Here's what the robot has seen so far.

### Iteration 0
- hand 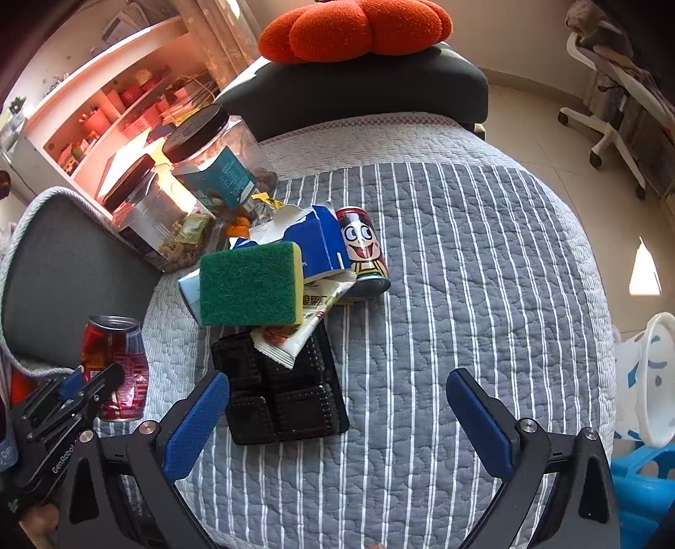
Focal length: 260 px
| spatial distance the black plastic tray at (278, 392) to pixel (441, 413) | 14.9 cm |
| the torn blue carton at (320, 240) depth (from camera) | 21.0 cm |
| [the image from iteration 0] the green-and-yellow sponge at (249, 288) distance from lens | 18.3 cm |

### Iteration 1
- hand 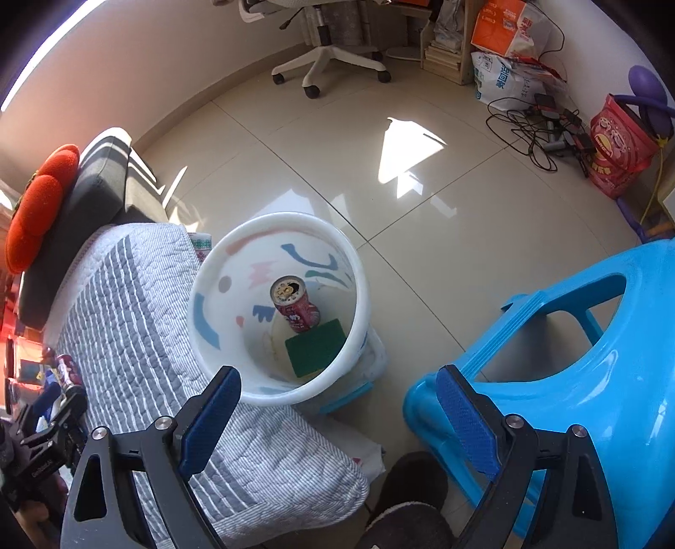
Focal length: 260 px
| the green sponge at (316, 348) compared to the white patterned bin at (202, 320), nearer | The white patterned bin |

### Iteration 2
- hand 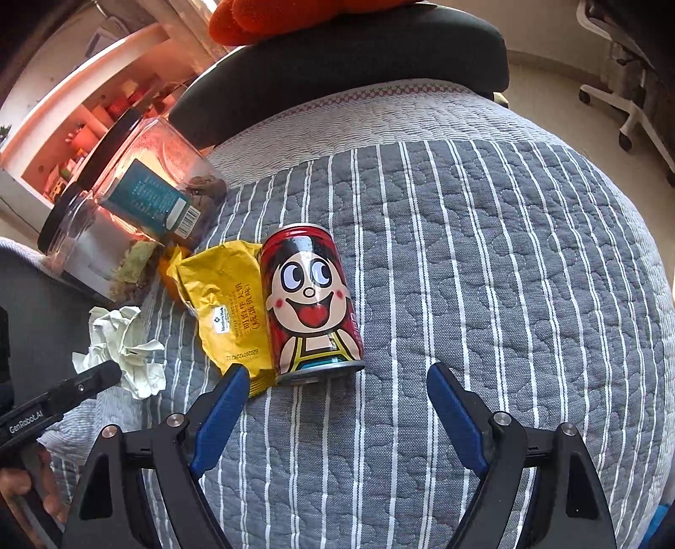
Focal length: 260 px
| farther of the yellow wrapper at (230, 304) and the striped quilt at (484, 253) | The yellow wrapper |
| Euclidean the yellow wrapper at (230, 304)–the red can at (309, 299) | 8.6 cm |
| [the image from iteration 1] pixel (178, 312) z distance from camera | 28.7 cm |
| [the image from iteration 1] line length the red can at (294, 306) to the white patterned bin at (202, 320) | 11.5 cm |
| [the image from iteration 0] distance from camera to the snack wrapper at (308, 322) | 18.8 cm |
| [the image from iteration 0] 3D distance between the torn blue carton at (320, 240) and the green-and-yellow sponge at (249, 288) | 6.9 cm |
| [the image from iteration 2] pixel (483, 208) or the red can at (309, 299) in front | The red can at (309, 299) |
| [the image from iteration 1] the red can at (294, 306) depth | 31.9 cm |
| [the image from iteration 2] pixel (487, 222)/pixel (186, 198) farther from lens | Pixel (186, 198) |
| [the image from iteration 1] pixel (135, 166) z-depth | 59.7 cm |
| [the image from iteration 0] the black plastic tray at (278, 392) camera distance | 20.6 cm |
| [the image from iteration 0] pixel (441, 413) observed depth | 21.0 cm |
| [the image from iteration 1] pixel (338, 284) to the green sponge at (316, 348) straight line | 9.8 cm |
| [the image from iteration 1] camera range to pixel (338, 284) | 38.4 cm |
